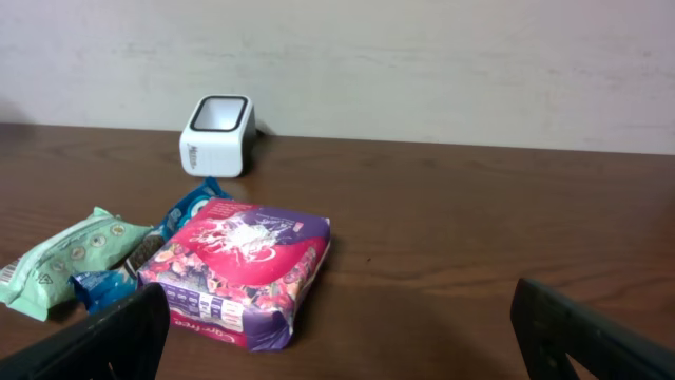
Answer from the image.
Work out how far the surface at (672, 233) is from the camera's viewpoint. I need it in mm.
379 millimetres.
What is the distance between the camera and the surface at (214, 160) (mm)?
471 millimetres.
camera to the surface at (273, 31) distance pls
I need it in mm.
521 millimetres.
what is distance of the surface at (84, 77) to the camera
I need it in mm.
597 millimetres.
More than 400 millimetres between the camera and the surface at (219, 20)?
Yes.
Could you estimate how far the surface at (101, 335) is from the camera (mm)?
69 millimetres.
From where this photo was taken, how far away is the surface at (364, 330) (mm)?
278 millimetres.
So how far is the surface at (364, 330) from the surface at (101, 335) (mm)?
237 millimetres.
